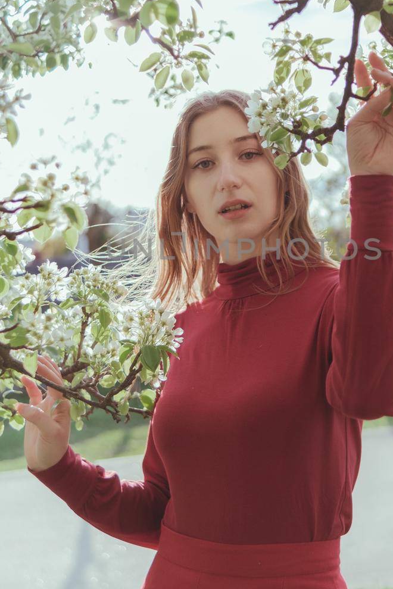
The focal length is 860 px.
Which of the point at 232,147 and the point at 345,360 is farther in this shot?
the point at 232,147

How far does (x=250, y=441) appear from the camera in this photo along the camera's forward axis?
1550 mm

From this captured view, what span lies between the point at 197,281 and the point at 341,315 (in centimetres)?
90

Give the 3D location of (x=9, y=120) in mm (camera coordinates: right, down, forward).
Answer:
(-238, -222, 1094)

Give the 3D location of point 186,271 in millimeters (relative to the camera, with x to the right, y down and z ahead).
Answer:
(-26, -58, 2127)

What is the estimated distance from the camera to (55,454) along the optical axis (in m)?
1.84

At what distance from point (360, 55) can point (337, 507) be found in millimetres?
851

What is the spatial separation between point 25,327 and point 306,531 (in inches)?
24.1

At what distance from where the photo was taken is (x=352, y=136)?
1238 mm

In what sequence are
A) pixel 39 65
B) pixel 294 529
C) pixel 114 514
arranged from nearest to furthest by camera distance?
1. pixel 39 65
2. pixel 294 529
3. pixel 114 514

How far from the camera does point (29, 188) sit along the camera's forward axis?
1.14 metres

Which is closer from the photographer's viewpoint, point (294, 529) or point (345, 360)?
point (345, 360)

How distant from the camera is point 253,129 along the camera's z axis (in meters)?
1.36

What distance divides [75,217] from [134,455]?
6.77m

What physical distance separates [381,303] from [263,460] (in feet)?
1.51

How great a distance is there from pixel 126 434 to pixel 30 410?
23.7ft

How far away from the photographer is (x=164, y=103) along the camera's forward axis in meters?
1.77

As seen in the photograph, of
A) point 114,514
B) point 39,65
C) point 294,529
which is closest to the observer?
point 39,65

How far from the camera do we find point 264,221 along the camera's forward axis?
178cm

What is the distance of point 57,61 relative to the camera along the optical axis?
124 centimetres

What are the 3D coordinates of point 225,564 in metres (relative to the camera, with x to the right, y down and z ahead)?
(0.05, 0.48, 1.57)

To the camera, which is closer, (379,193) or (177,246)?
(379,193)

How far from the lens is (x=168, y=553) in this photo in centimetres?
169
